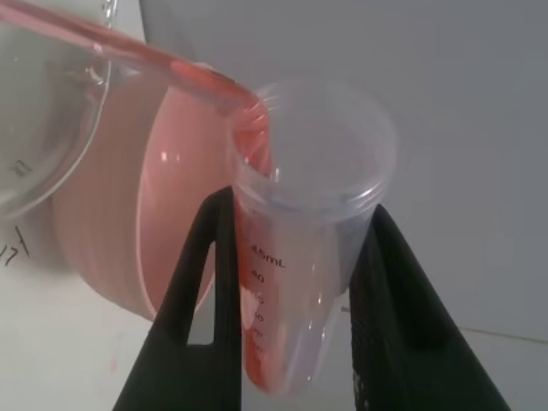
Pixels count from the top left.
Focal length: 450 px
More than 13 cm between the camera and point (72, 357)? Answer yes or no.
Yes.
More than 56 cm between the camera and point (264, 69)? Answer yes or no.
No.
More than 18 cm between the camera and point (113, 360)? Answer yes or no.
Yes.
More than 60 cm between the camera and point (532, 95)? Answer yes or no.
No.
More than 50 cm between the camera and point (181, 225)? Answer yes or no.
No.
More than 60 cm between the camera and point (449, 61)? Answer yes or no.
No.
